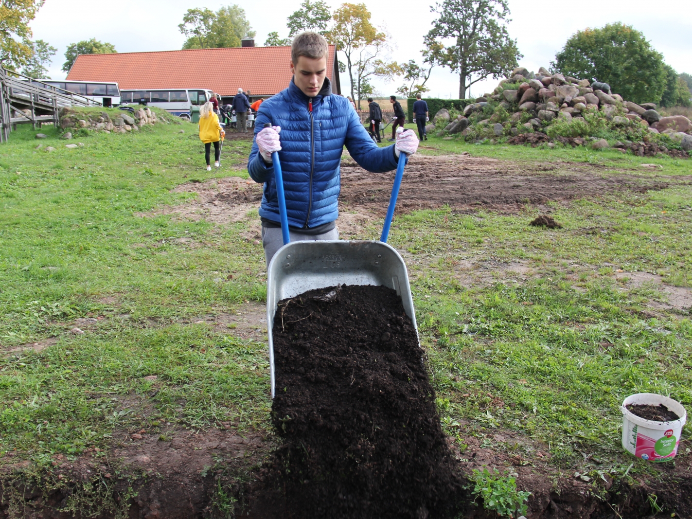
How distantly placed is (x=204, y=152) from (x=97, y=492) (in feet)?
37.6

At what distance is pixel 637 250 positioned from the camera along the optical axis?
236 inches

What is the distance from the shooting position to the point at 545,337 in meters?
3.92

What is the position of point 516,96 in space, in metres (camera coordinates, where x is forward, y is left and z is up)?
(18.33, -5.78, 5.55)

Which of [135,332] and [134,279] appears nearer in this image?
[135,332]

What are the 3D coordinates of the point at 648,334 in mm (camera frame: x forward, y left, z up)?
(3915, -2188, -541)

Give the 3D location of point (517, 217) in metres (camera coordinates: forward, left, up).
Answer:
(7.62, -2.42, 0.59)

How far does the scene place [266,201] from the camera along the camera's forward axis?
9.43 ft

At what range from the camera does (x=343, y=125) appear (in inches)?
112

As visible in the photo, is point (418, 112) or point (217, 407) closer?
point (217, 407)

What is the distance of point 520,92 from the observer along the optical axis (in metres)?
18.3

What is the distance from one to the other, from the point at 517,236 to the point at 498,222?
73 centimetres

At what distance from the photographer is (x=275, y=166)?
8.41ft

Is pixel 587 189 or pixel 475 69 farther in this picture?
pixel 475 69

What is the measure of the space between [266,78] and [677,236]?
31.7 metres

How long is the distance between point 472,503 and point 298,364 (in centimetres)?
103

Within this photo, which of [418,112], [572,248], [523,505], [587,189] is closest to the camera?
[523,505]

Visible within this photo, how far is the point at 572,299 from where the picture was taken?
4574mm

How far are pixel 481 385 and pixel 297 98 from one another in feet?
6.65

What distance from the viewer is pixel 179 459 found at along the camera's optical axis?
270cm

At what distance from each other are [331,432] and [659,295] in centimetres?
368

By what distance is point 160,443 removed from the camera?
9.22ft

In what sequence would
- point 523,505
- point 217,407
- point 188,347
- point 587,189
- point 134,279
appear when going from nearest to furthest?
point 523,505
point 217,407
point 188,347
point 134,279
point 587,189
